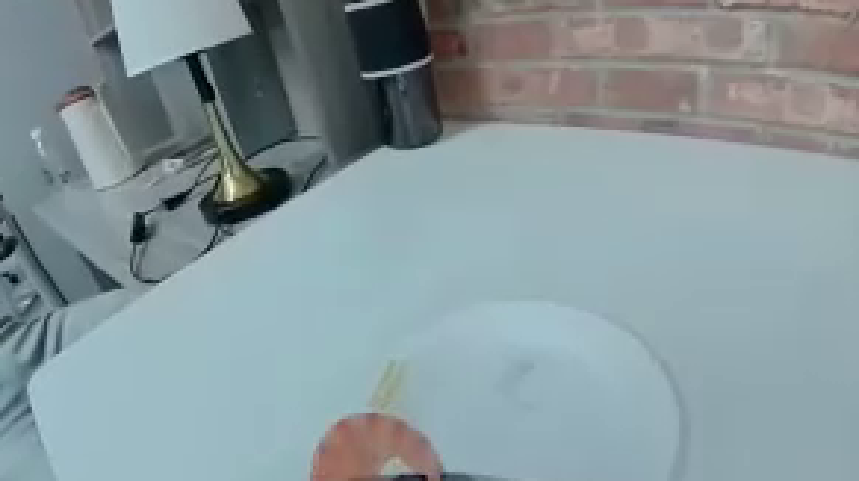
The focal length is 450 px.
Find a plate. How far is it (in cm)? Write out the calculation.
Location: (544, 388)
Edges: (393, 363), (679, 423)
Apparent size = sqrt((679 - 393)**2 + (423 - 363)**2) = 292 px
True size ~ 14.4 cm
Depth = focal length * true size / apparent size = 450 * 14.4 / 292 = 22.2 cm
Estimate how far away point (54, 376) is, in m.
0.30
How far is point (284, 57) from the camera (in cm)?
75.7
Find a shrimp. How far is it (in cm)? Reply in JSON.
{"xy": [367, 458], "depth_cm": 11.5}
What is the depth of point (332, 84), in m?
0.59
